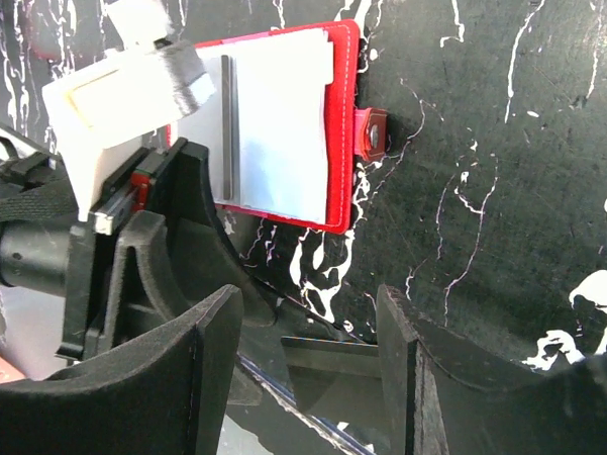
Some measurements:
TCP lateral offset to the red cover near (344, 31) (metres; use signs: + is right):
0.017
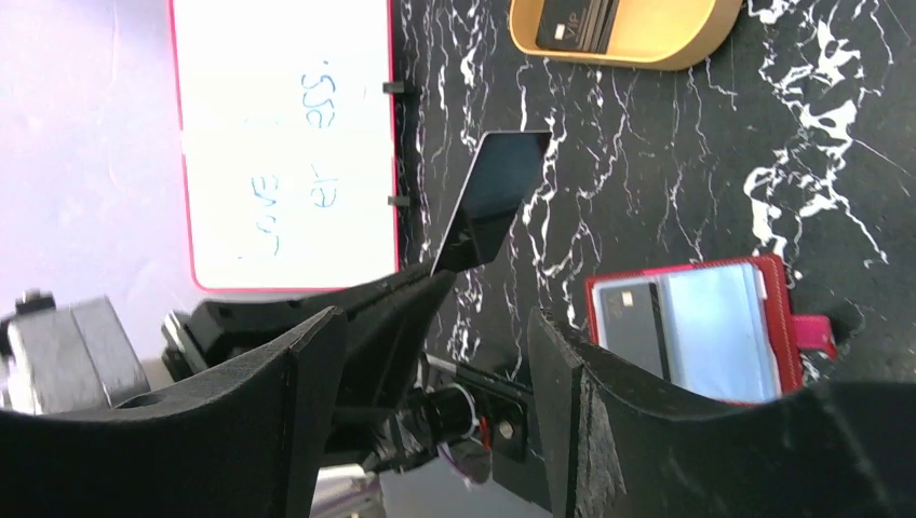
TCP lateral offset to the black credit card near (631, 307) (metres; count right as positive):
0.152
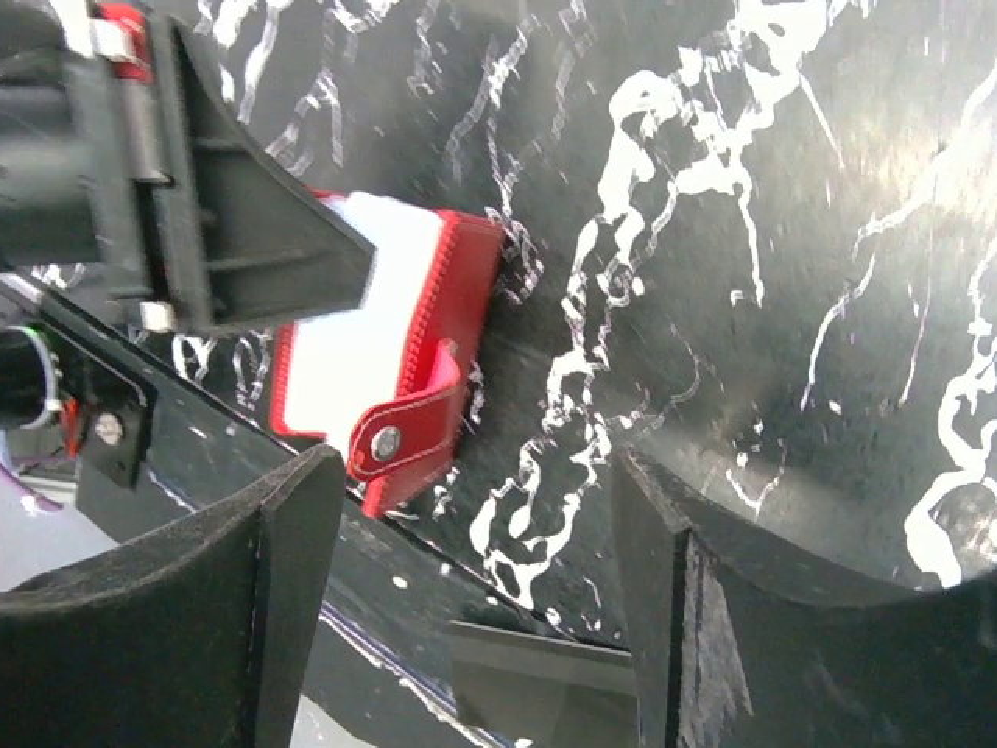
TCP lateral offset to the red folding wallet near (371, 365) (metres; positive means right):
-0.041
